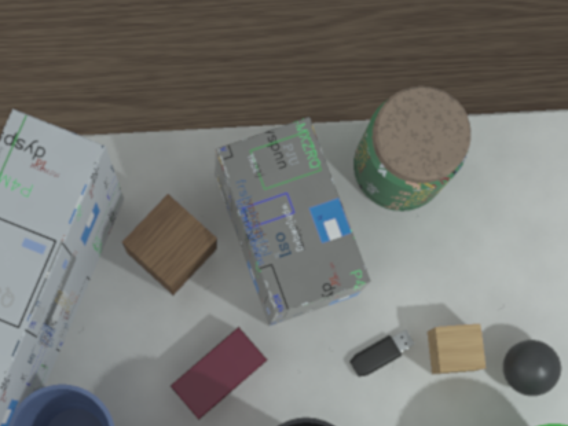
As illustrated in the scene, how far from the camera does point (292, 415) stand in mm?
800

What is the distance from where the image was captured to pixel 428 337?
815 mm

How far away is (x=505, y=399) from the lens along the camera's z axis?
2.667ft

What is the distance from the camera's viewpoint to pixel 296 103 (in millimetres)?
1550

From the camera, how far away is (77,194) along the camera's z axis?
0.667m

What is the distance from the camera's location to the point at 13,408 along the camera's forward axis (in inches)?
27.67

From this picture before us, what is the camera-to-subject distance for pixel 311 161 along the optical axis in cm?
76.0

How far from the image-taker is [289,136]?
762mm
